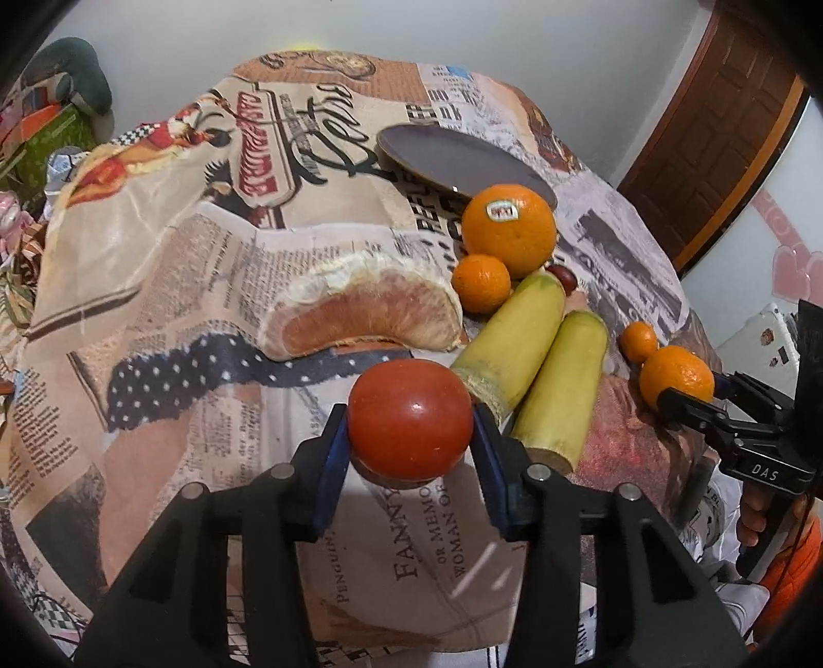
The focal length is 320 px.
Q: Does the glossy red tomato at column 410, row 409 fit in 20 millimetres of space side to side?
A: no
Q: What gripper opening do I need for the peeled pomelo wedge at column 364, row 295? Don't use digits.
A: forty-four millimetres
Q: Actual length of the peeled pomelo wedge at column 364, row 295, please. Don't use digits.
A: ninety-five millimetres
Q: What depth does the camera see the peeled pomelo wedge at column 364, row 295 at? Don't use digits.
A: one hundred fifty millimetres
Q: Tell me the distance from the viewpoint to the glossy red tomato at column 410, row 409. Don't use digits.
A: ninety-five millimetres
